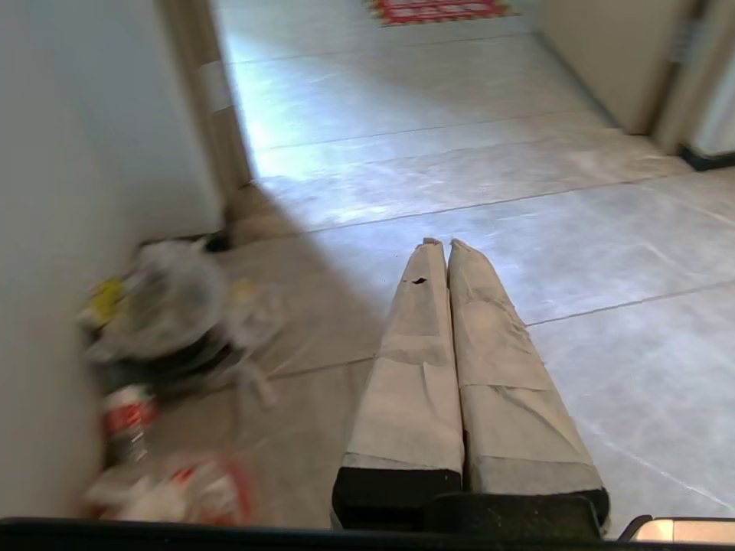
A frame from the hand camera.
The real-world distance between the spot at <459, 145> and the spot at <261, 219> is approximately 0.60 m.
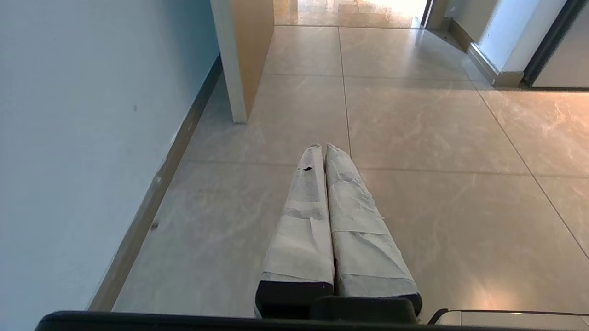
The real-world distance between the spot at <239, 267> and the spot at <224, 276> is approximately 0.05 m.
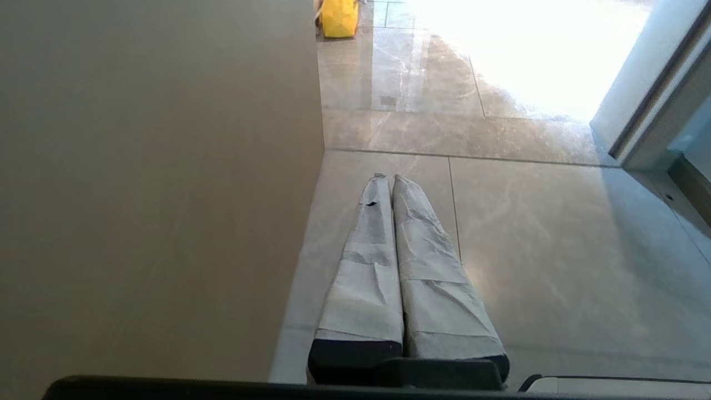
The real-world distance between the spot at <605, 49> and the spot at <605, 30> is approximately 0.27 m.
